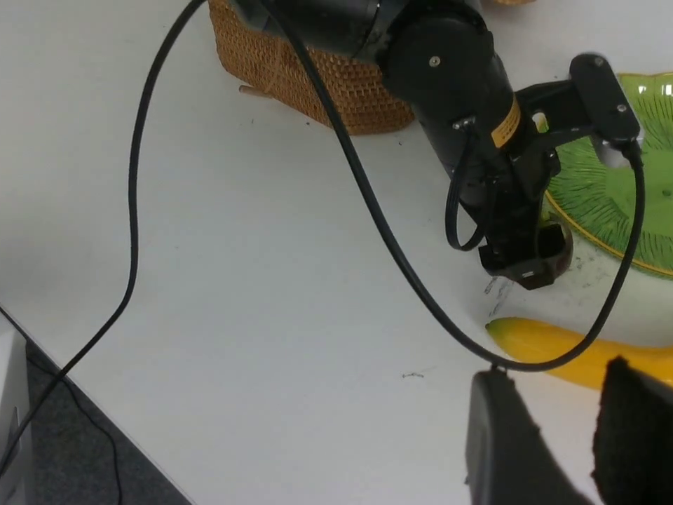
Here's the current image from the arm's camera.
> depth of point (395, 179)
[A] 14.1 cm [B] 132.0 cm [C] 29.6 cm [D] 62.6 cm
D
> Depth estimate for the banana at (608, 351), please.
[A] 82.0 cm [B] 47.3 cm
B
> Report the depth value at point (640, 304).
[A] 12.0 cm [B] 52.6 cm [C] 25.1 cm [D] 5.7 cm
B
> Give the depth of point (118, 309) relative to the camera.
[A] 55.4 cm [B] 16.0 cm [C] 36.6 cm [D] 24.2 cm
A
